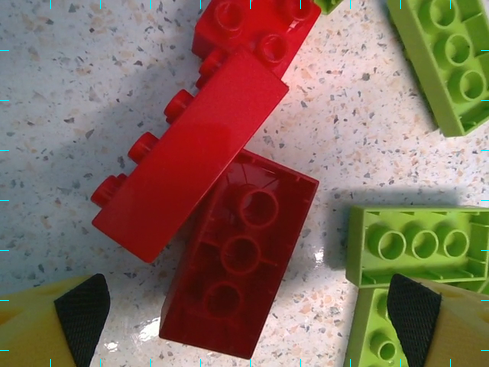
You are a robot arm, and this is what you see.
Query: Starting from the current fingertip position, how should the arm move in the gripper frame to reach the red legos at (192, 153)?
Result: left 2 cm; up 4 cm; forward 1 cm
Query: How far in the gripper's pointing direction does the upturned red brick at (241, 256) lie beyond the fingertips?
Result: 1 cm
